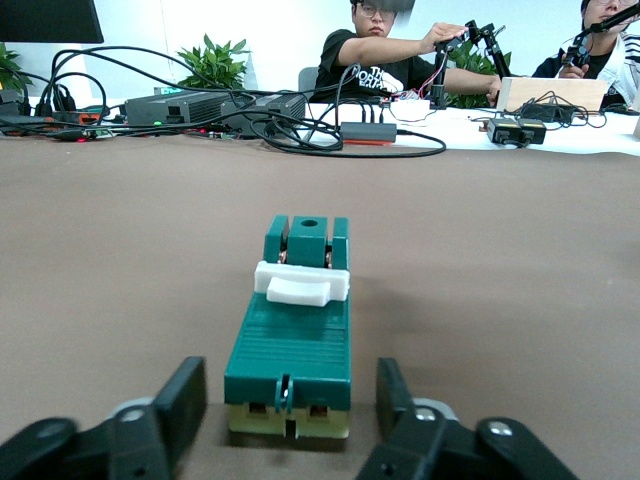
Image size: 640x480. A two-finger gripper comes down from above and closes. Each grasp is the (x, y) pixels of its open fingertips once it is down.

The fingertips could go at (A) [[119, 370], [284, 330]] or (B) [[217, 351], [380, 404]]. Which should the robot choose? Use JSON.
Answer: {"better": "B", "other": "finger_hits_object"}

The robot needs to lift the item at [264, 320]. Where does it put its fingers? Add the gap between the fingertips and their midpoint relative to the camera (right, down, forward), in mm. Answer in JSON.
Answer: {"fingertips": [[213, 357], [377, 367]], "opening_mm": 66, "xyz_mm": [-11, 47, 154]}

